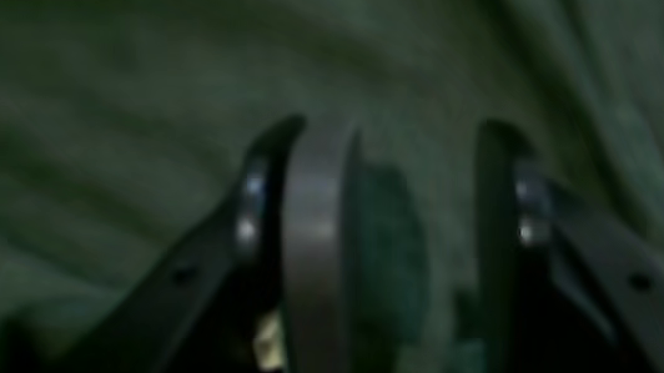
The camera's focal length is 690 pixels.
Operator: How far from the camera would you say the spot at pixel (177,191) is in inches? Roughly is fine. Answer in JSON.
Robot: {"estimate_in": 5}
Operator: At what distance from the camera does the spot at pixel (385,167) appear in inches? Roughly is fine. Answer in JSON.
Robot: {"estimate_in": 5}
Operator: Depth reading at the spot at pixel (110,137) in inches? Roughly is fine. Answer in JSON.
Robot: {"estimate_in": 5}
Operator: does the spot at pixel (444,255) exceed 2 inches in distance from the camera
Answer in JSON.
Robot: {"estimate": true}
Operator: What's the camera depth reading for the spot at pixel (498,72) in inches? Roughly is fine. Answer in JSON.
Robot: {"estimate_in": 5}
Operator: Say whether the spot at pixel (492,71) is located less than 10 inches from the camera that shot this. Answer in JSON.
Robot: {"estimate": true}
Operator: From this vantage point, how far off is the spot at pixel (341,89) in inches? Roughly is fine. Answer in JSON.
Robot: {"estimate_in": 5}
